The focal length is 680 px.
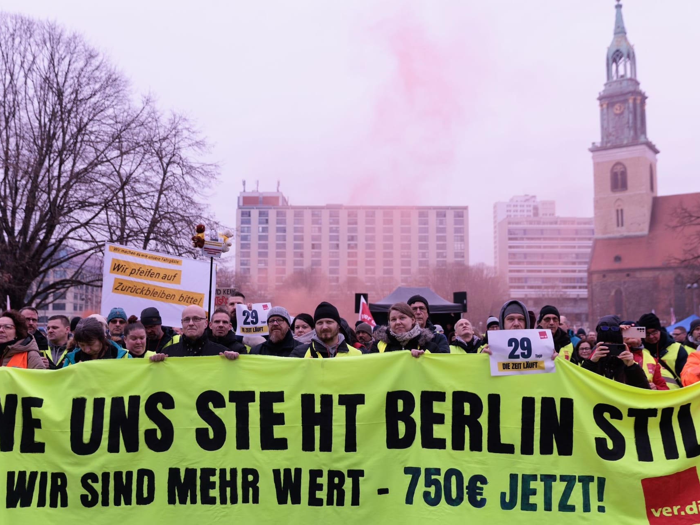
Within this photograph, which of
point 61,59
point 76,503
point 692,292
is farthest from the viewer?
point 692,292

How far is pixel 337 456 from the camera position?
5062mm

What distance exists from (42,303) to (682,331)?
2245cm

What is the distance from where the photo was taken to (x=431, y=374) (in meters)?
5.27

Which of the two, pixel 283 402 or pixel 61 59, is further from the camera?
pixel 61 59

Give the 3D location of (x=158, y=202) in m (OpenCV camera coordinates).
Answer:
(-6.90, -2.16, 24.50)

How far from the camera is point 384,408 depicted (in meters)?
5.18

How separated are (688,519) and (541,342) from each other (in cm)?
156

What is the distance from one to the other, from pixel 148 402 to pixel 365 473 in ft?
5.73

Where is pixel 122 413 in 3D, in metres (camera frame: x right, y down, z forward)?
(-1.74, 1.15, 5.19)

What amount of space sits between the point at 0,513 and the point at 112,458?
85 centimetres

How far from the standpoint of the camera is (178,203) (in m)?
25.1

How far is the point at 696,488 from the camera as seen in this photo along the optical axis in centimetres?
493

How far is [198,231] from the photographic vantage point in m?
10.2

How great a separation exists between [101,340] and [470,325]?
4883 millimetres

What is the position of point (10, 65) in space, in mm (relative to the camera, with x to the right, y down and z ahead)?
(-12329, -7138, 24609)

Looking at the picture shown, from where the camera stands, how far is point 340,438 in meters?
5.11

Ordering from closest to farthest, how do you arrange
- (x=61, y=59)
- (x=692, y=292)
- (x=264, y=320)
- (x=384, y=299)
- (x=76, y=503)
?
(x=76, y=503), (x=264, y=320), (x=384, y=299), (x=61, y=59), (x=692, y=292)

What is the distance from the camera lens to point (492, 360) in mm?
5239

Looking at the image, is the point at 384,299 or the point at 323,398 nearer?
the point at 323,398

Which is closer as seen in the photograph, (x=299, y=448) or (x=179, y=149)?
(x=299, y=448)

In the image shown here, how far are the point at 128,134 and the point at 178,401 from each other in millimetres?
21941

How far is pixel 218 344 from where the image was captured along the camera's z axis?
589 cm
